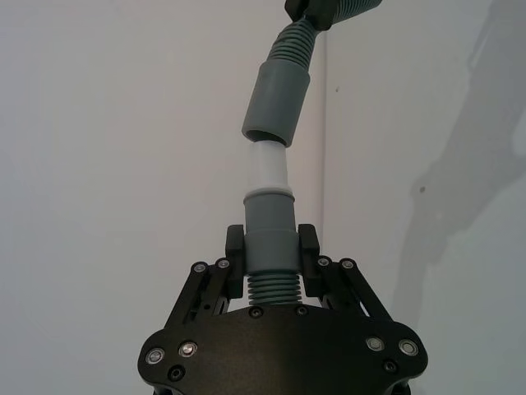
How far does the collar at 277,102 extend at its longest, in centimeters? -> 6.7 cm
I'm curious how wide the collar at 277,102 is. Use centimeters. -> 2.7 cm
